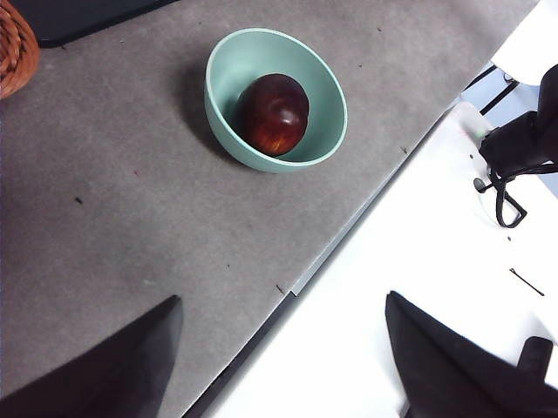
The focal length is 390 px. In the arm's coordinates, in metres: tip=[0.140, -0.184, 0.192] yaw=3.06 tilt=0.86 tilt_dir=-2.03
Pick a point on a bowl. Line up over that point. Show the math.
Bowl: at (225, 70)
Where the gripper would land: (185, 351)
Gap right in the picture ~ 0.004 m
Gap up in the picture ~ 0.219 m
Picture right, in the arm's axes = (cos(yaw), sin(yaw)) = (cos(3.06), sin(3.06)) = (-0.997, 0.082)
Picture up, in the arm's axes = (-sin(yaw), cos(yaw)) = (-0.082, -0.997)
Move = gap right * picture right + gap up * picture up = 0.004 * (-0.997, 0.082) + 0.219 * (-0.082, -0.997) = (-0.022, -0.218) m
New position = tip + move = (0.140, -0.184) + (-0.022, -0.218) = (0.118, -0.402) m
Length of the move = sqrt((-0.022)**2 + (-0.218)**2) = 0.219 m
Lined up before moving (within 0.02 m)? 0.219 >= 0.02, so no
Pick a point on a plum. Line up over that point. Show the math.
Plum: at (272, 114)
Where the gripper would land: (185, 351)
Gap right in the picture ~ 0.037 m
Gap up in the picture ~ 0.166 m
Picture right, in the arm's axes = (cos(yaw), sin(yaw)) = (cos(3.06), sin(3.06)) = (-0.997, 0.082)
Picture up, in the arm's axes = (-sin(yaw), cos(yaw)) = (-0.082, -0.997)
Move = gap right * picture right + gap up * picture up = 0.037 * (-0.997, 0.082) + 0.166 * (-0.082, -0.997) = (-0.051, -0.162) m
New position = tip + move = (0.140, -0.184) + (-0.051, -0.162) = (0.089, -0.346) m
Length of the move = sqrt((-0.051)**2 + (-0.162)**2) = 0.170 m
Lined up before moving (within 0.02 m)? 0.170 >= 0.02, so no
